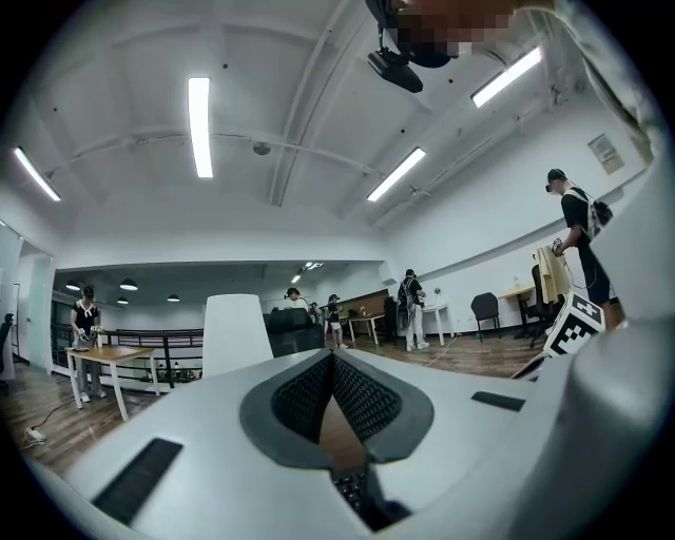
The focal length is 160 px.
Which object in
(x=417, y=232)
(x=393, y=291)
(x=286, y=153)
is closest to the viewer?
(x=286, y=153)

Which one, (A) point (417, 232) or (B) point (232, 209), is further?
(A) point (417, 232)

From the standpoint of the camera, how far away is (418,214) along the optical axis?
140.25 inches

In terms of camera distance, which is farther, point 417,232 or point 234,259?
point 417,232

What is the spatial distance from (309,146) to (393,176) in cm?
140.8

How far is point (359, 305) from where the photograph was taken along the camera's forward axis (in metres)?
6.212

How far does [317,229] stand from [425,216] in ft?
8.504

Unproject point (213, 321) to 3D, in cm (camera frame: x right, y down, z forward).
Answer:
(-24.7, 10.3, 26.5)

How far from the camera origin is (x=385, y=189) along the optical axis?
2.556 metres

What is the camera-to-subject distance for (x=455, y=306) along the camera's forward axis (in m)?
2.971

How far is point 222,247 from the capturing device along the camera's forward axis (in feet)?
8.351

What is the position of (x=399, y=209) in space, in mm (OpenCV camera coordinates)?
(1567, -1524, 3686)

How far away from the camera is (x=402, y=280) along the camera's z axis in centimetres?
416.9

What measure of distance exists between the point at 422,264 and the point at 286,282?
4446 mm

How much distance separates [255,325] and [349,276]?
6136 millimetres

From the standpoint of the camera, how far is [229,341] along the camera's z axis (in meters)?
0.263

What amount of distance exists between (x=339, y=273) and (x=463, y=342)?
4823 millimetres

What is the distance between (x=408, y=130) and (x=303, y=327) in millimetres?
3262

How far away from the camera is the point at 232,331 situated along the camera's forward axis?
0.275 metres

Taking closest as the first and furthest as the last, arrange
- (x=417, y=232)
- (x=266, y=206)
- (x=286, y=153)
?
(x=286, y=153) → (x=266, y=206) → (x=417, y=232)

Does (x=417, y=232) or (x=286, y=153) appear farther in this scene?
(x=417, y=232)

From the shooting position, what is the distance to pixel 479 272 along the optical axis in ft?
8.279

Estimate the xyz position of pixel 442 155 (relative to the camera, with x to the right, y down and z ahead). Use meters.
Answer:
(2.069, -2.245, 2.366)
